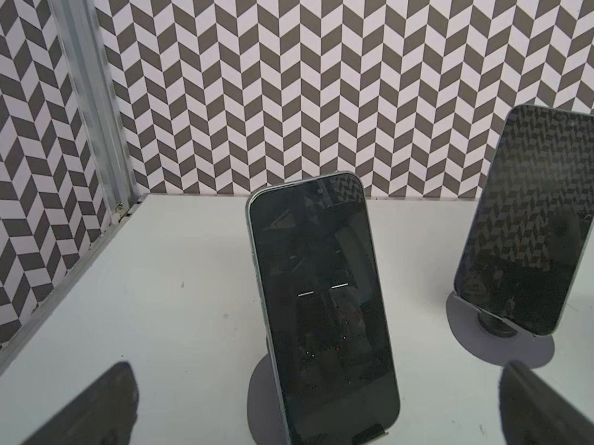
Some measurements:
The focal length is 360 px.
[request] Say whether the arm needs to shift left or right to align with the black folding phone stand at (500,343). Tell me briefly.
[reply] Right, judging by the image.
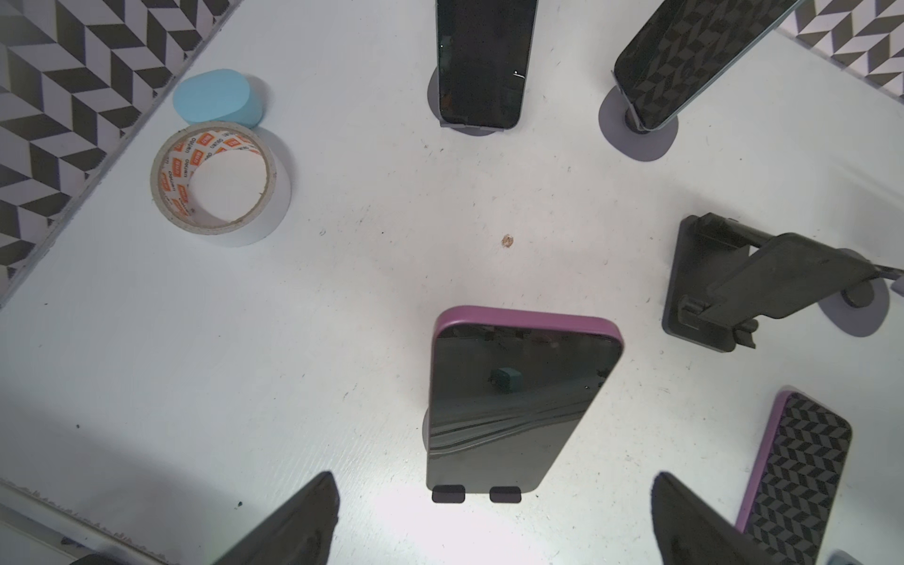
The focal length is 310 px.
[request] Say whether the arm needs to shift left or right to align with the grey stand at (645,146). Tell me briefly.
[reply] Right, judging by the image.
